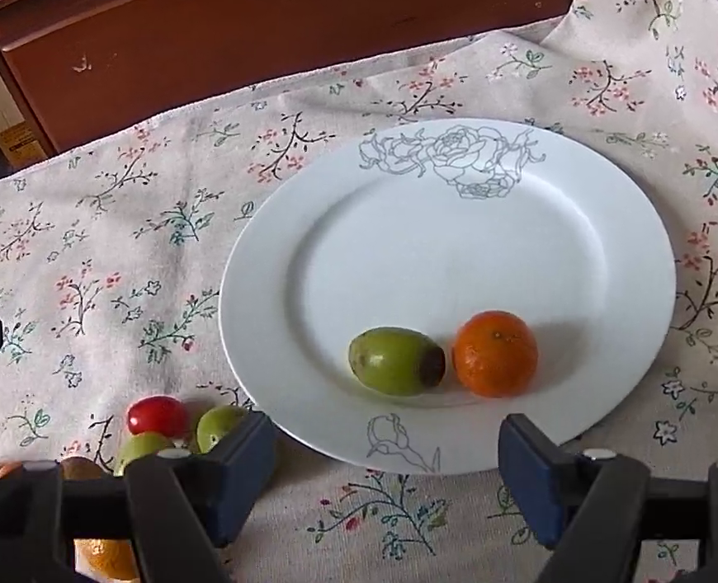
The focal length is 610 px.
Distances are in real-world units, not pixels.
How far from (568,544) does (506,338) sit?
151mm

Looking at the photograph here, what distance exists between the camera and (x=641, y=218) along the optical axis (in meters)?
0.26

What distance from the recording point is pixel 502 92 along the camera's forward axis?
1.173ft

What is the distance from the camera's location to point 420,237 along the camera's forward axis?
0.29m

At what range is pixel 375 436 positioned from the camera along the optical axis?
22.1cm

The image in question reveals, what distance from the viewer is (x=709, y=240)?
0.26 m

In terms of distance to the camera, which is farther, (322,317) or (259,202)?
(259,202)

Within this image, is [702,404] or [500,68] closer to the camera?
[702,404]

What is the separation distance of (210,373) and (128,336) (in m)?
0.06

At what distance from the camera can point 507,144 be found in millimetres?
312

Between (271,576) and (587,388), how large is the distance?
135mm

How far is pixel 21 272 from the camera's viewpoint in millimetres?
358

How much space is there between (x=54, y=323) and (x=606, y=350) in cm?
28.6

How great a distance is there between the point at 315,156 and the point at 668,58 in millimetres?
221

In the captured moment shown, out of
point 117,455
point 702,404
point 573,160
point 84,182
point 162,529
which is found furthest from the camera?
point 84,182

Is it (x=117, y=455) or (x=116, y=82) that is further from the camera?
(x=116, y=82)

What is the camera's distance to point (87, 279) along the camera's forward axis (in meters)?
0.34

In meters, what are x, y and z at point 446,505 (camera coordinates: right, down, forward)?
(0.031, 0.077, 0.210)

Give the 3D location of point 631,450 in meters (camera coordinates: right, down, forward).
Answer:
(0.099, 0.059, 0.204)

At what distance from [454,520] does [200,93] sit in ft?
1.10

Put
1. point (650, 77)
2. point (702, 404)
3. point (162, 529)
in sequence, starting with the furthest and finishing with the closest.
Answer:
point (650, 77)
point (702, 404)
point (162, 529)

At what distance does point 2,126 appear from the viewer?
21.09 inches

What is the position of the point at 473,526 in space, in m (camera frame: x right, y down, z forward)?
(0.040, 0.083, 0.202)
